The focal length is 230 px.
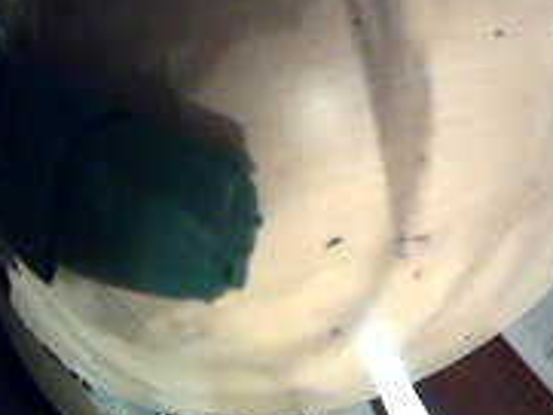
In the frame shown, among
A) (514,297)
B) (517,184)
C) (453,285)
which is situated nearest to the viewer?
(517,184)

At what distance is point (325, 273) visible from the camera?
0.250 ft

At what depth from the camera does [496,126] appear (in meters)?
0.045

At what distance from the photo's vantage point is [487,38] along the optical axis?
0.030 meters

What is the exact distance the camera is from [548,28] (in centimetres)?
2.1

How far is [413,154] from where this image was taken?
5.1cm

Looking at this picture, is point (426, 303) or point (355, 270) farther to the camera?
point (426, 303)

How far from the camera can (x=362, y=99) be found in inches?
1.74

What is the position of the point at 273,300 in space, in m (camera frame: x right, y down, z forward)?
(-0.003, 0.032, 0.084)

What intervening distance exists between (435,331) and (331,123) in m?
0.152

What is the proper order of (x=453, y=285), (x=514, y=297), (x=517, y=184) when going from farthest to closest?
1. (x=514, y=297)
2. (x=453, y=285)
3. (x=517, y=184)

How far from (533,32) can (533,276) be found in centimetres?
20.1

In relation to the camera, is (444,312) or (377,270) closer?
(377,270)

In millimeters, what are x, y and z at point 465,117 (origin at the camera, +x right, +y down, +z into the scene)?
(51, -23, 44)

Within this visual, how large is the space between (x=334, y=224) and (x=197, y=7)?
0.061 m

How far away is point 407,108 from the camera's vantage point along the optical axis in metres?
0.045

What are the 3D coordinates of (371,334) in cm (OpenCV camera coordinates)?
(4.1, 6.7, 10.7)

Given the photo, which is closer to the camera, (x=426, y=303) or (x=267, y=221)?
(x=267, y=221)

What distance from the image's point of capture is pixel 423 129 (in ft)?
0.155

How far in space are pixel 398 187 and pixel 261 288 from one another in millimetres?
55

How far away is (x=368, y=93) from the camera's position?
43 millimetres

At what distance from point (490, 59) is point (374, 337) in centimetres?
13.4
